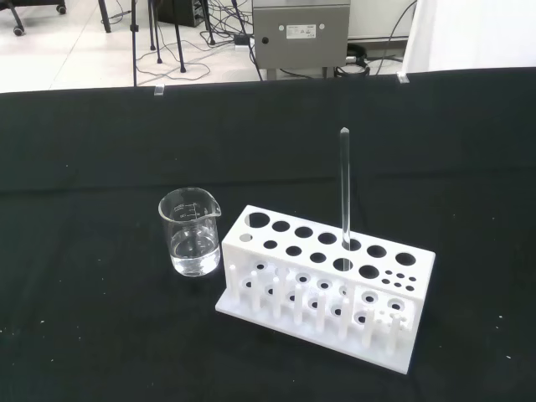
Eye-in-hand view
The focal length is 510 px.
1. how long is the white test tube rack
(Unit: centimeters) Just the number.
22.6
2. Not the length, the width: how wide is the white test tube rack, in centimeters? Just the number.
13.2
